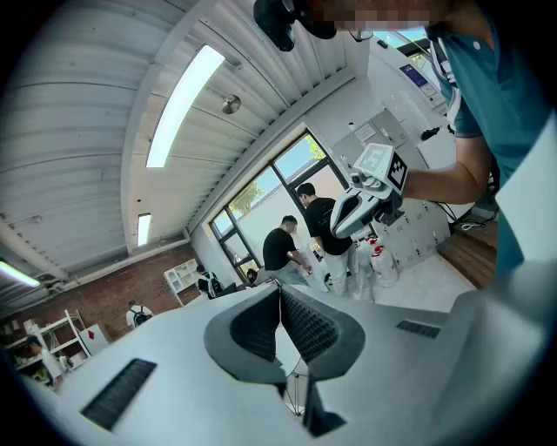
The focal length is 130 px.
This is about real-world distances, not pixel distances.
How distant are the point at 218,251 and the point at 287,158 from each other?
9.643ft

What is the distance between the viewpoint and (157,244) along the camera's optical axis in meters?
2.96

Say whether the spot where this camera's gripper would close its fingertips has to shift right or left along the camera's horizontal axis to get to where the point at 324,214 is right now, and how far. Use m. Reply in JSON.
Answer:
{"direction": "right", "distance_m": 0.428}

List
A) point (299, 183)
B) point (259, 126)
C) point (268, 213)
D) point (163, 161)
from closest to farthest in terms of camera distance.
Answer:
point (163, 161)
point (259, 126)
point (299, 183)
point (268, 213)

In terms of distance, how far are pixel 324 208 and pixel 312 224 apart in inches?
7.44

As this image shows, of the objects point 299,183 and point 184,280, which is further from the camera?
point 184,280

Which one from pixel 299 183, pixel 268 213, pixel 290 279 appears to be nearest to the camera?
pixel 290 279

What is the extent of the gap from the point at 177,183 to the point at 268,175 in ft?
5.56

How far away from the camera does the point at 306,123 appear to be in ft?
5.82

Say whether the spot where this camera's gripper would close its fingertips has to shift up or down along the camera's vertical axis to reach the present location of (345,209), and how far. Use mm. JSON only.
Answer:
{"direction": "up", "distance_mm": 78}

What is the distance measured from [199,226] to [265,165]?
2516 mm

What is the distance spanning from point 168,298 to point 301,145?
4.81 meters

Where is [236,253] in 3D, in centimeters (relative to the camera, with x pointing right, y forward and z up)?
(-114.5, 347.7, -90.7)

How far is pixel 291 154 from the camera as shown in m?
2.32

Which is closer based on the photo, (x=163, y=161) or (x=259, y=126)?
(x=163, y=161)

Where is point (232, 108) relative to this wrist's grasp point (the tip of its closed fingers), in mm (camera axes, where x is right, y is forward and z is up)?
(-406, 810, 1044)

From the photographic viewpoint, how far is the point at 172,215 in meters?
2.56

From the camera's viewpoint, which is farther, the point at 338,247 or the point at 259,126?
the point at 259,126

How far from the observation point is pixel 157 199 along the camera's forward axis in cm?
178.2

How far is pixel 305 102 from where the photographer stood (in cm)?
160.3

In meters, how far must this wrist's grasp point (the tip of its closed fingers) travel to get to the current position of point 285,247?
1.60

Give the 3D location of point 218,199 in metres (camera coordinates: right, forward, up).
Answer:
(-1.373, 2.847, 0.489)

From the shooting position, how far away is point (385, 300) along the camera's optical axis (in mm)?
1080

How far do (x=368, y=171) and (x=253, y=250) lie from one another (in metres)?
3.17

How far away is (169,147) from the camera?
95.3 cm

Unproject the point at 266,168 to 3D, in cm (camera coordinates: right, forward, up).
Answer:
(-22.2, 253.4, 104.2)

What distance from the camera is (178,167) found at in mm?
1580
